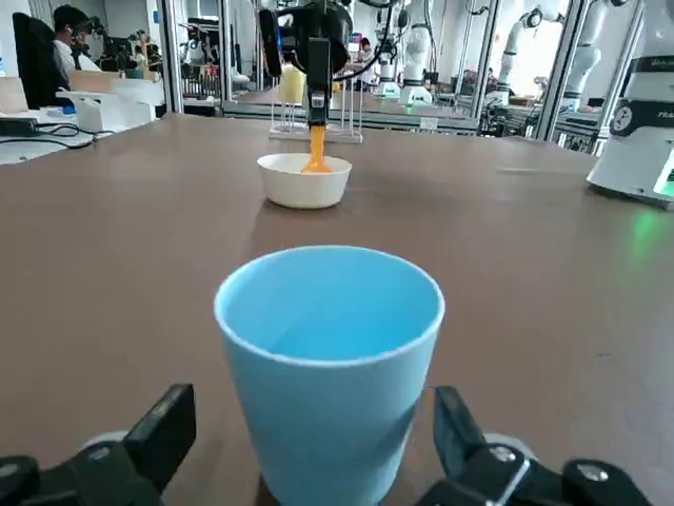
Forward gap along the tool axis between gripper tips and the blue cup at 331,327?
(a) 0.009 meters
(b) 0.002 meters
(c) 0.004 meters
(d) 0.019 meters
(d) 0.019 meters
